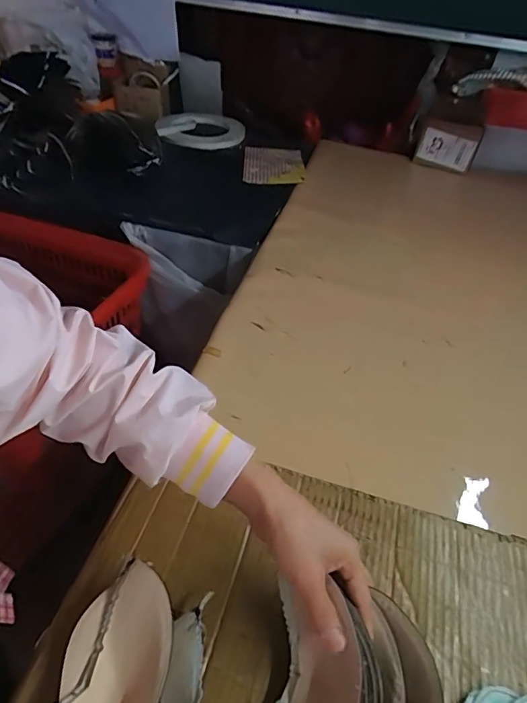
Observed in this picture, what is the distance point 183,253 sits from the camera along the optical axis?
3.120 feet

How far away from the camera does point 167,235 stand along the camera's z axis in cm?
94.0

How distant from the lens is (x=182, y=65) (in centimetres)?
147.4

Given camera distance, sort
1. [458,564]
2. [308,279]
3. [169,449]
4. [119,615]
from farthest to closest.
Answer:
1. [308,279]
2. [458,564]
3. [119,615]
4. [169,449]

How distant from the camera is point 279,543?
351mm

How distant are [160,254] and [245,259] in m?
0.185

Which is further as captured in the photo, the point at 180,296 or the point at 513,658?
the point at 180,296

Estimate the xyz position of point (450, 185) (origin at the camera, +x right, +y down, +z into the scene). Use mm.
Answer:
(513, -457, 1259)

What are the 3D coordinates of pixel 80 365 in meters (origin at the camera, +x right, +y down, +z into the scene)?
(-0.131, 0.010, 0.327)

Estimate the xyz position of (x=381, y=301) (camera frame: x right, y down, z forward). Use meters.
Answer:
(0.204, -0.087, 0.793)

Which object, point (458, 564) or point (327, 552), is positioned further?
point (458, 564)

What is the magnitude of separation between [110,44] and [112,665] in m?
1.485

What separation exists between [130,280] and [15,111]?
1.978 feet

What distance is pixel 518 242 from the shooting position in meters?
1.225

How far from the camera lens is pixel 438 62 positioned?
3.837ft

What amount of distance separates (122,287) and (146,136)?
372mm

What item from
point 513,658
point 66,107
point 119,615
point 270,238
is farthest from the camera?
point 66,107

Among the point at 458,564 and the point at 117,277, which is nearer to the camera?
the point at 458,564

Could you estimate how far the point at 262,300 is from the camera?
0.753 meters

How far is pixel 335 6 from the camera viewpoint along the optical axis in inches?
43.55

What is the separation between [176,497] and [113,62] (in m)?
1.327

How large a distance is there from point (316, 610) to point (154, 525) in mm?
195

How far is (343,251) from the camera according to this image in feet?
2.833
